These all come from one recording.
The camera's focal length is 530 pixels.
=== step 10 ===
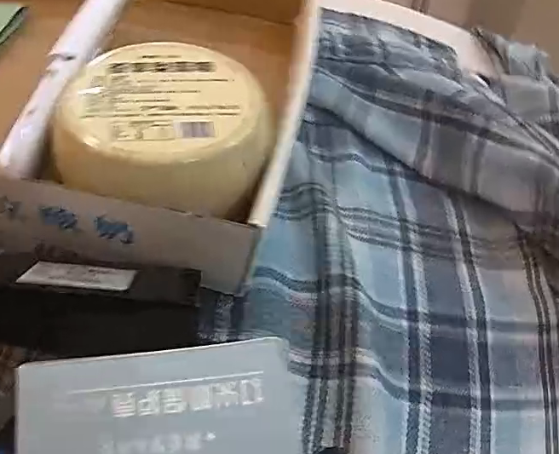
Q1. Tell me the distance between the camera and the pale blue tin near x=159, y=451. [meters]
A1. 0.10 metres

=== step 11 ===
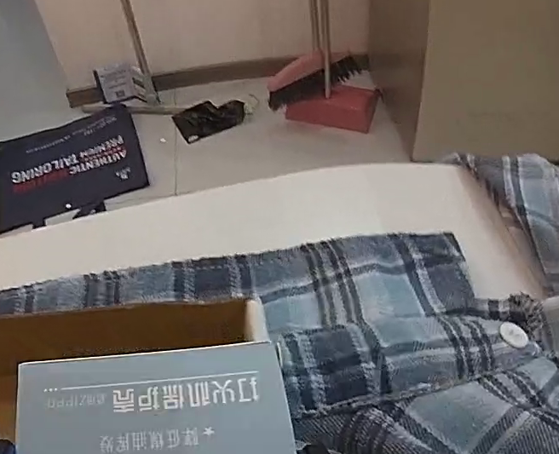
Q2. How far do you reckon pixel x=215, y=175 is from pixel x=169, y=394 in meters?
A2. 1.23 metres

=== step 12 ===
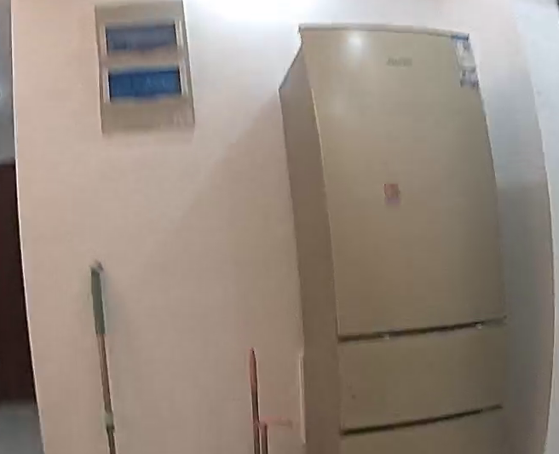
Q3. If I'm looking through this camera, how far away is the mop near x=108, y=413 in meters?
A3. 1.61 metres

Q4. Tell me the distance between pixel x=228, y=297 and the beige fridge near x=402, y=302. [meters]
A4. 0.65 metres

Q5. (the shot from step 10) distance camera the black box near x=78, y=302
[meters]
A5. 0.13 metres

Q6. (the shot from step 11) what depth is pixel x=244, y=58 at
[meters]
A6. 1.55 metres

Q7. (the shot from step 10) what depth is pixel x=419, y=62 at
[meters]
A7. 0.27 metres

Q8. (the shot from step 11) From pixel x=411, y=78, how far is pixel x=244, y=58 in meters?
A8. 0.55 metres

